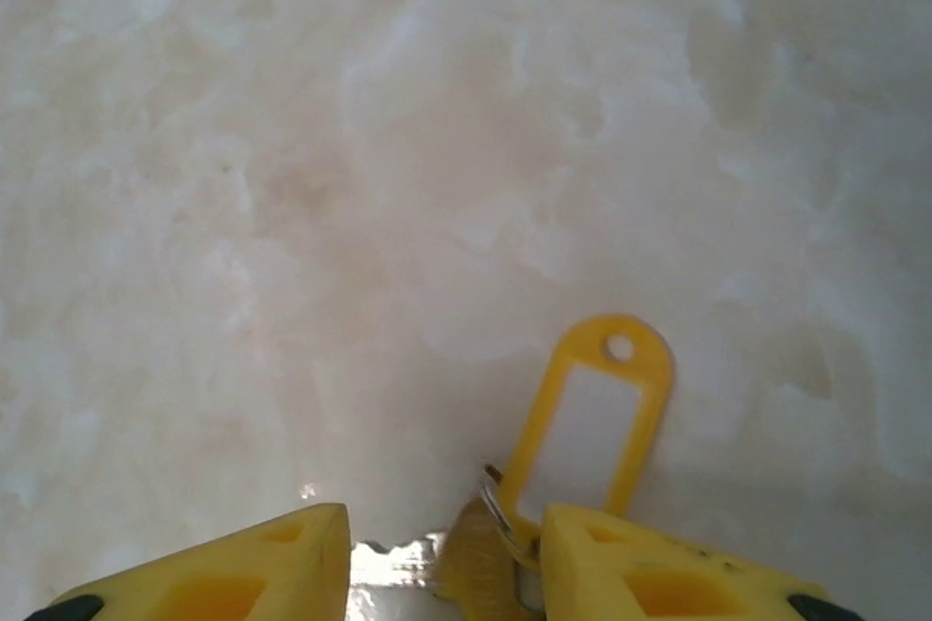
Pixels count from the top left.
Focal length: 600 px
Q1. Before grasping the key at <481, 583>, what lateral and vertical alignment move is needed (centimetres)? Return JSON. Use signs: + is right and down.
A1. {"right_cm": 1, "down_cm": 2}

